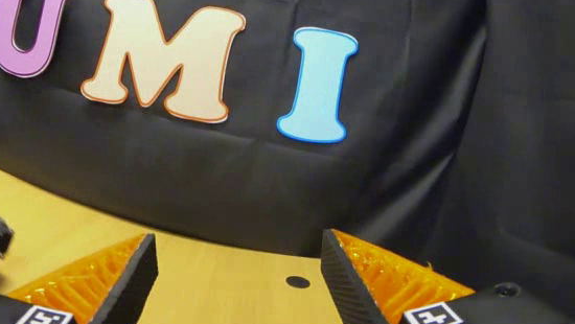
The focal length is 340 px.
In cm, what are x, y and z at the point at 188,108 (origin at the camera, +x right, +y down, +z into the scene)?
(-23.9, -14.4, 78.1)

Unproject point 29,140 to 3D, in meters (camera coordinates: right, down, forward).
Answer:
(-0.703, -0.024, 0.735)

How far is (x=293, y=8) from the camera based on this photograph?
803mm

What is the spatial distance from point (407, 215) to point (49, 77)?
3.665 ft

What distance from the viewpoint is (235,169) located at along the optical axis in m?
0.831

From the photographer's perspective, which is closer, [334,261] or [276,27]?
[334,261]

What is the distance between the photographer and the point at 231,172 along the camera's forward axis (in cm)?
83.1

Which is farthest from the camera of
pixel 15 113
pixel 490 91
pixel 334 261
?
pixel 490 91

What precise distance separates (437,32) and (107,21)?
93.8cm

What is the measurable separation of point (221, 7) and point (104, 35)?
32.1cm

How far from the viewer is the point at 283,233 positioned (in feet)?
2.913

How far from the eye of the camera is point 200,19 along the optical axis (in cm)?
75.1

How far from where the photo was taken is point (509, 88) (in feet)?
2.562

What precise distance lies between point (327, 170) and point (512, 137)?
0.517 m

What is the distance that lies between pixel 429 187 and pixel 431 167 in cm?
7.0

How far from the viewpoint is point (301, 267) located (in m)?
0.855

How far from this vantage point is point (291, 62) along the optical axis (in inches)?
32.32

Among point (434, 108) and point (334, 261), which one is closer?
point (334, 261)

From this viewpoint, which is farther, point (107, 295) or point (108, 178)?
point (108, 178)

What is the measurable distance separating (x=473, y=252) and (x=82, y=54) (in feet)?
3.930

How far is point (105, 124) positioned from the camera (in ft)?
2.473

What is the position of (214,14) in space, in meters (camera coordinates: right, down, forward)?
(-0.180, -0.418, 0.756)

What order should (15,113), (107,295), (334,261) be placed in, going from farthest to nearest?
(15,113) > (334,261) > (107,295)
